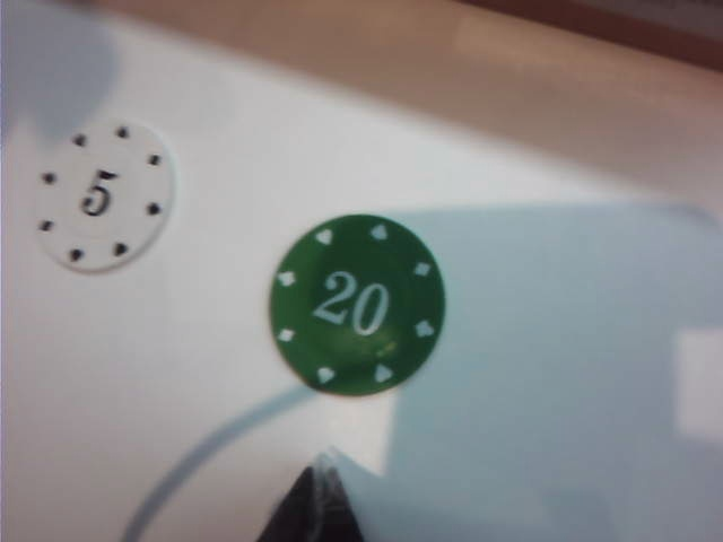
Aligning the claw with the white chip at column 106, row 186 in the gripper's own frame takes 2.3 inches left and 1.3 inches up.
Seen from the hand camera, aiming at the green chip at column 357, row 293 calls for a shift up.
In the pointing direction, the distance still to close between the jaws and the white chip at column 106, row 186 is 2.3 inches.
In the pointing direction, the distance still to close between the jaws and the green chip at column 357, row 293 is 1.2 inches.
